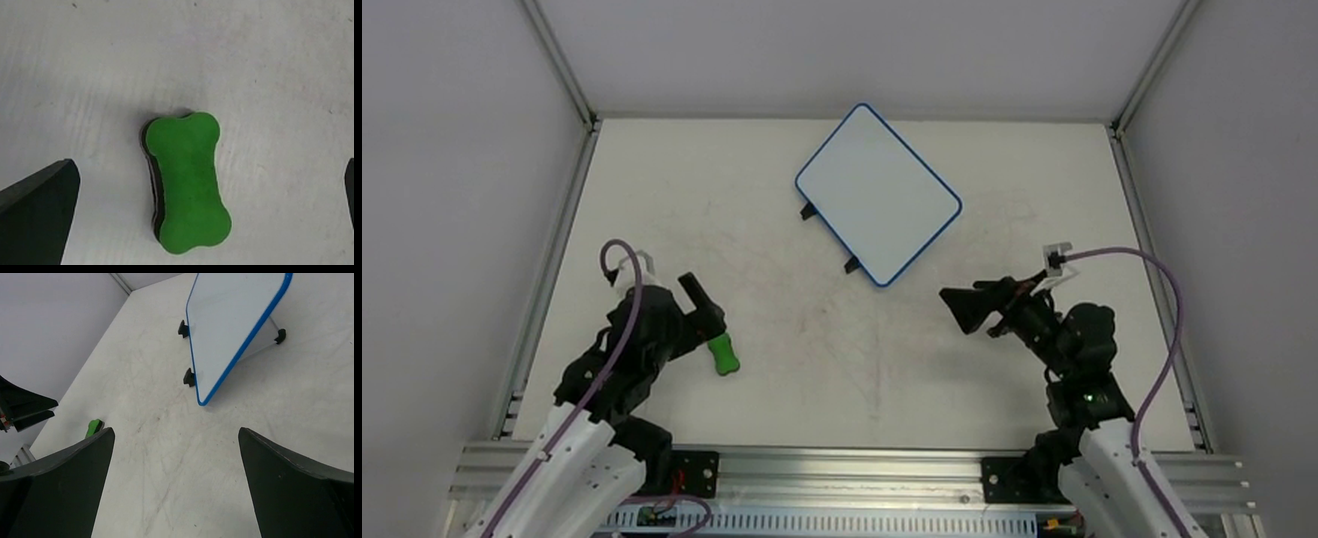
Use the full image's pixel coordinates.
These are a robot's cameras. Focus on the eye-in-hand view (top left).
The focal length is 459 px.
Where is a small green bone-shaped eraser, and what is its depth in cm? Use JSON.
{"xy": [186, 198], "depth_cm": 23.4}
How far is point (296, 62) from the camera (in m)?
0.276
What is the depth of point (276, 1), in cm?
26.9
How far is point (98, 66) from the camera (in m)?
0.234
